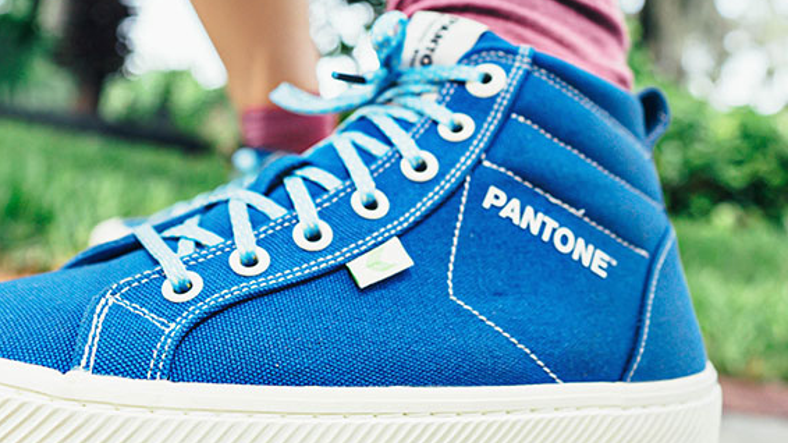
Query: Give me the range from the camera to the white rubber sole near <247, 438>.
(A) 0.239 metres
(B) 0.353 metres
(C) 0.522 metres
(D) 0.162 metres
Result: (B)
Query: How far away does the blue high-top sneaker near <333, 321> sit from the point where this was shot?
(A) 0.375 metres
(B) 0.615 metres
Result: (A)
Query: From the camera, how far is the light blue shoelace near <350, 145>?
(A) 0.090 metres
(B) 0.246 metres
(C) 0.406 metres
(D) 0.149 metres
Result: (C)
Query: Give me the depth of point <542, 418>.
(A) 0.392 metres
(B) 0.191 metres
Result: (A)
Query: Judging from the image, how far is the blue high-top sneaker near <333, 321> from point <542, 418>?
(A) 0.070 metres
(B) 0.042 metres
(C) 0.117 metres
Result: (A)
